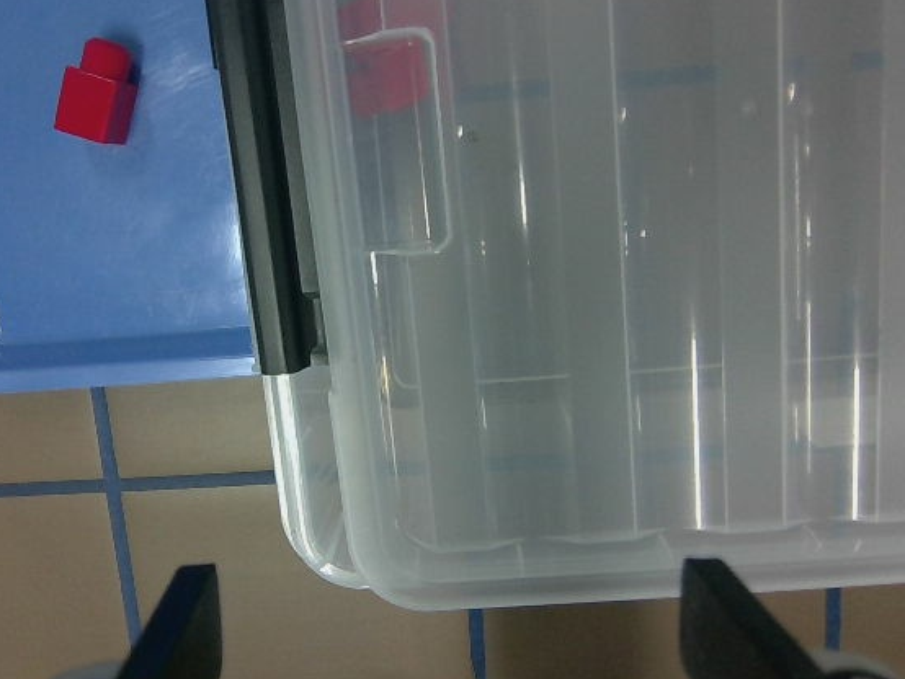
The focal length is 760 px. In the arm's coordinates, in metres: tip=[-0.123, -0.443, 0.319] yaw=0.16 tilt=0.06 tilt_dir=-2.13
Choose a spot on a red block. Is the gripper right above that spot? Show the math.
Red block: pixel (97, 95)
Going straight down, the gripper lands at: (429, 317)
Offset right in the image ≈ -0.188 m
Offset up in the image ≈ 0.137 m
Image right, in the arm's axes = (cos(yaw), sin(yaw)) = (cos(0.16), sin(0.16)) = (0.987, 0.159)
Image up, in the arm's axes = (-sin(yaw), cos(yaw)) = (-0.159, 0.987)
Move = offset right * image right + offset up * image up = -0.188 * (0.987, 0.159) + 0.137 * (-0.159, 0.987) = (-0.207, 0.105) m
New position = tip + move = (-0.123, -0.443) + (-0.207, 0.105) = (-0.330, -0.338) m
Distance to move = sqrt((-0.207)^2 + 0.105^2) = 0.232 m
Lined up (within 0.02 m)? 0.232 >= 0.02, so no
